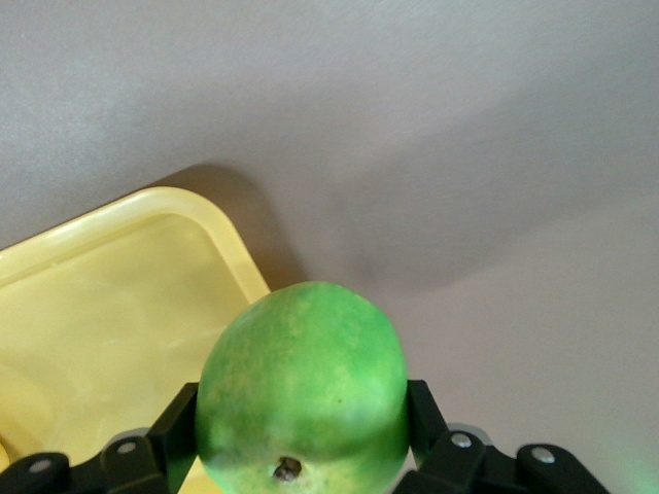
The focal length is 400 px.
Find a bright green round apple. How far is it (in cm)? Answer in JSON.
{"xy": [303, 406], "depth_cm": 11.9}
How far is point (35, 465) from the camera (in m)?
0.098
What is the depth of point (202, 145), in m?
0.223
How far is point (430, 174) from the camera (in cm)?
23.5
